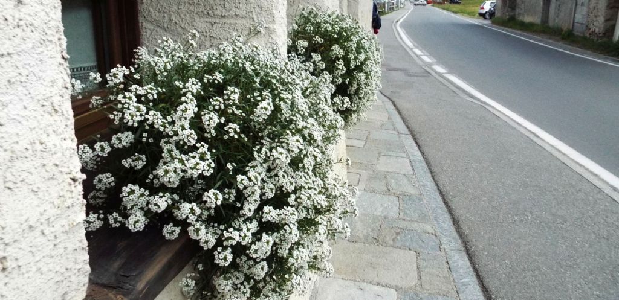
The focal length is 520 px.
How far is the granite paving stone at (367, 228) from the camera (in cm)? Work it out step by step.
Endpoints: (350, 229), (381, 230)
Actual size: about 26.0 cm
Size in pixels = sqrt((381 - 350)^2 + (230 - 229)^2) = 31 px
Depth = focal length * actual size / size in pixels = 520 * 26.0 / 31 = 436.1 cm
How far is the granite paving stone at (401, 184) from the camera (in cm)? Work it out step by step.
Endpoints: (387, 181), (418, 186)
Actual size: about 33.3 cm
Size in pixels = sqrt((418 - 387)^2 + (186 - 181)^2) = 31 px
Depth = focal length * actual size / size in pixels = 520 * 33.3 / 31 = 558.6 cm
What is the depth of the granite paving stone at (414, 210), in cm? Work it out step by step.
Endpoints: (399, 214), (429, 214)
Actual size: about 27.4 cm
Size in pixels = 429 - 399 = 30 px
Depth = focal length * actual size / size in pixels = 520 * 27.4 / 30 = 474.9 cm
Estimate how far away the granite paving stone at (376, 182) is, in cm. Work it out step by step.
Endpoints: (365, 189), (388, 189)
Actual size: about 24.2 cm
Size in pixels = 388 - 365 = 23 px
Depth = focal length * actual size / size in pixels = 520 * 24.2 / 23 = 547.1 cm
